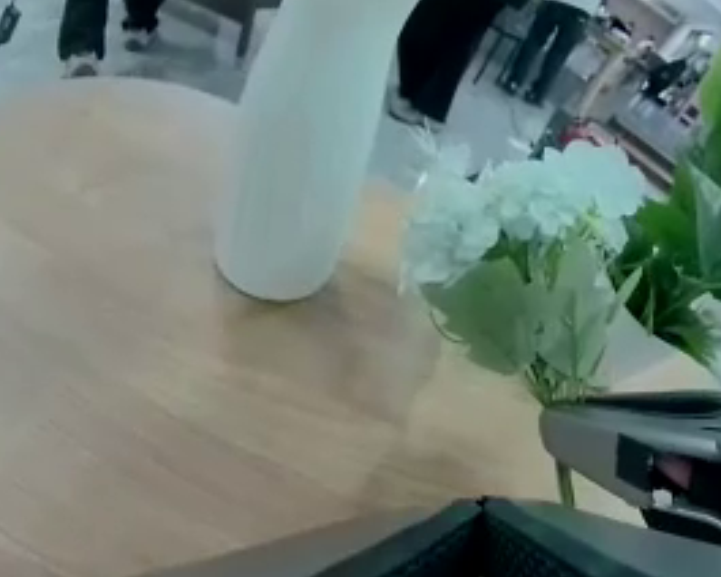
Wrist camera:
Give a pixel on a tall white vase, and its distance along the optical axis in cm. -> <314, 99>, 21 cm
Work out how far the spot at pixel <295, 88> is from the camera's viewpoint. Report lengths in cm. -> Approx. 21 cm
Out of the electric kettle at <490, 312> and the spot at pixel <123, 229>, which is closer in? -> Not visible
